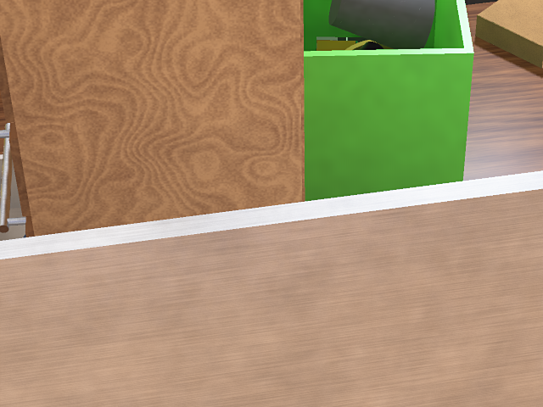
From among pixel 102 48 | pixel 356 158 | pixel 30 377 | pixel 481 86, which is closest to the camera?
pixel 30 377

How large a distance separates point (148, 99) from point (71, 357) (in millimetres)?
273

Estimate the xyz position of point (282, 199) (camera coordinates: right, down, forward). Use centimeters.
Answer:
(1.1, -0.4, 144.2)

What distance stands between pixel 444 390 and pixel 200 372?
0.708ft

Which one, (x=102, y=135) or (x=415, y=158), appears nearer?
(x=102, y=135)

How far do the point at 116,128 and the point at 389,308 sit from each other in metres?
0.320

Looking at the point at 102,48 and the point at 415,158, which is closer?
the point at 102,48

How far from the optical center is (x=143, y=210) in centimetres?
143.5

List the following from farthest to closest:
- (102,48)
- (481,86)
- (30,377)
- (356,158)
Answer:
1. (481,86)
2. (356,158)
3. (102,48)
4. (30,377)

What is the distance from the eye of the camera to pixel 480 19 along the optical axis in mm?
2060

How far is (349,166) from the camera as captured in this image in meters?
1.796

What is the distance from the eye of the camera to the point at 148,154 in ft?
4.561

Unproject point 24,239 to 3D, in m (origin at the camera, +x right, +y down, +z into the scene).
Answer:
(-0.183, 0.027, 1.120)

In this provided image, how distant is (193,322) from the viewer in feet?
3.877

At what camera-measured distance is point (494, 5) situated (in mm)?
2075

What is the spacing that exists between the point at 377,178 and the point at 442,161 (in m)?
0.081

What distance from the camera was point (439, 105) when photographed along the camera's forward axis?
68.33 inches

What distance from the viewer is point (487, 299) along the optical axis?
4.008 ft

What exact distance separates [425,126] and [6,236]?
19.93 inches

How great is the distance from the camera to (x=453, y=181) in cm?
181.2

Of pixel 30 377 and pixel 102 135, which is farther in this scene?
pixel 102 135

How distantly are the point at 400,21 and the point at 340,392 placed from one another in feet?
2.086

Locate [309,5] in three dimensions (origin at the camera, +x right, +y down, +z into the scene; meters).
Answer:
(0.050, -0.261, 1.992)
